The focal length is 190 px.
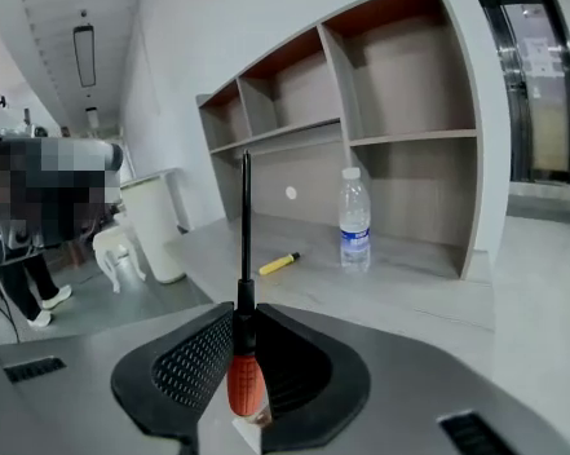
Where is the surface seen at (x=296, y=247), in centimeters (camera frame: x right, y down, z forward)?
(3.4, 5.9, 57.6)

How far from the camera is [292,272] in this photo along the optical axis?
47.1 cm

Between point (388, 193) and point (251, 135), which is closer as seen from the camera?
point (388, 193)

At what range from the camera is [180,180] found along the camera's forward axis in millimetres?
1413

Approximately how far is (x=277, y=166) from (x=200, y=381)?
0.716 metres

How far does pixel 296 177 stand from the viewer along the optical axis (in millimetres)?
684

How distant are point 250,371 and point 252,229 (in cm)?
65.9

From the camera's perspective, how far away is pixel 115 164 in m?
0.111

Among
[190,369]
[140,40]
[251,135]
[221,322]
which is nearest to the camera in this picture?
[190,369]

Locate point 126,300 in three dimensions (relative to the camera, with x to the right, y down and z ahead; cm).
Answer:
(-99.2, 50.5, 96.4)

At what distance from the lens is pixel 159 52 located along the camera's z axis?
34.81 inches

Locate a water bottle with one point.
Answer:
[354,217]

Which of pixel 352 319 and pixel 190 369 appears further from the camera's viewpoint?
pixel 352 319

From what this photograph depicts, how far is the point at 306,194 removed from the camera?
27.06 inches

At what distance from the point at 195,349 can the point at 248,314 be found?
3.9cm

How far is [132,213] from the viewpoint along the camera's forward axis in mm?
938

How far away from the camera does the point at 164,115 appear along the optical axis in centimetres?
117.6

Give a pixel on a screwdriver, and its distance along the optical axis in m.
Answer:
(242,378), 0.103 m

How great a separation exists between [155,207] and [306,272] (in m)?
0.998
